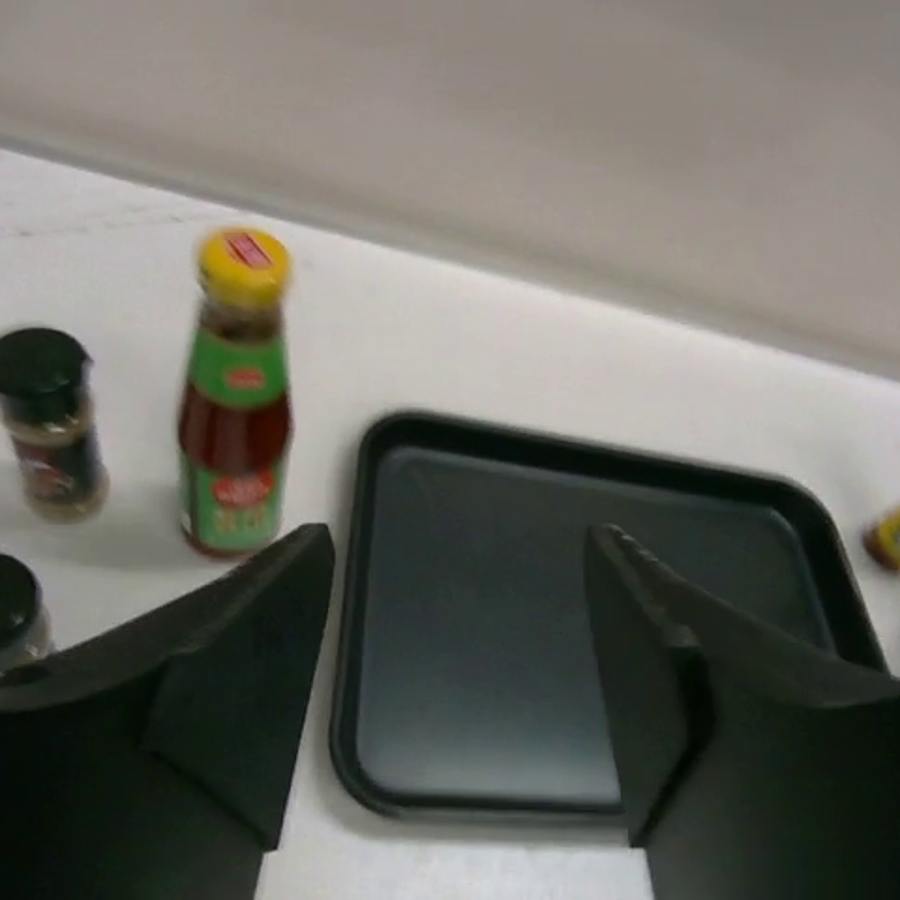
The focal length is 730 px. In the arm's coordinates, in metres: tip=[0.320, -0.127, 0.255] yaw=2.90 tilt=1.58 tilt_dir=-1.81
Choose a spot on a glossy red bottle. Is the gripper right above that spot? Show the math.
Glossy red bottle: at (235, 404)
Going straight down, the gripper lands at: (292, 827)
Offset right in the image ≈ -0.061 m
Offset up in the image ≈ 0.126 m
Image right, in the arm's axes = (cos(yaw), sin(yaw)) = (cos(2.90), sin(2.90)) = (-0.971, 0.239)
Image up, in the arm's axes = (-sin(yaw), cos(yaw)) = (-0.239, -0.971)
Move = offset right × image right + offset up × image up = -0.061 × (-0.971, 0.239) + 0.126 × (-0.239, -0.971) = (0.029, -0.137) m
New position = tip + move = (0.320, -0.127) + (0.029, -0.137) = (0.349, -0.264) m
Length of the move = √(0.029² + (-0.137)²) = 0.140 m
Lined up (within 0.02 m)? 0.140 ≥ 0.02, so no
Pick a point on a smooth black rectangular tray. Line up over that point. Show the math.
Smooth black rectangular tray: at (578, 450)
Going straight down, the gripper lands at: (292, 827)
Offset right in the image ≈ 0.148 m
Offset up in the image ≈ 0.239 m
Image right, in the arm's axes = (cos(yaw), sin(yaw)) = (cos(2.90), sin(2.90)) = (-0.971, 0.239)
Image up, in the arm's axes = (-sin(yaw), cos(yaw)) = (-0.239, -0.971)
Move = offset right × image right + offset up × image up = 0.148 × (-0.971, 0.239) + 0.239 × (-0.239, -0.971) = (-0.201, -0.197) m
New position = tip + move = (0.320, -0.127) + (-0.201, -0.197) = (0.119, -0.324) m
Length of the move = √((-0.201)² + (-0.197)²) = 0.281 m
Lined up already (within 0.02 m)? 0.281 ≥ 0.02, so no
